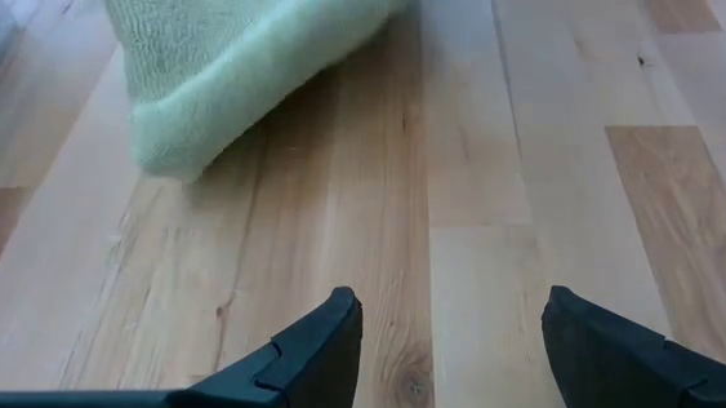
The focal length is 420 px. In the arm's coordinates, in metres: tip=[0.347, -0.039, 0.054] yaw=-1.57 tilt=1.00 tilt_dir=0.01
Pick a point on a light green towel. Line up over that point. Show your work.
Light green towel: pixel (221, 53)
Spot straight below the gripper: (444, 369)
Offset right in the picture ≈ -0.090 m
Offset up in the picture ≈ 0.115 m
Picture right, in the arm's axes = (cos(yaw), sin(yaw)) = (cos(-1.57), sin(-1.57)) = (0.001, -1.000)
Picture up, in the arm's axes = (-sin(yaw), cos(yaw)) = (1.000, 0.001)
Move = offset right × picture right + offset up × picture up = -0.090 × (0.001, -1.000) + 0.115 × (1.000, 0.001) = (0.115, 0.090) m
New position = tip + move = (0.347, -0.039) + (0.115, 0.090) = (0.462, 0.051) m
Length of the move = √(0.115² + 0.090²) = 0.146 m
Lined up already (within 0.02 m)? 0.146 ≥ 0.02, so no
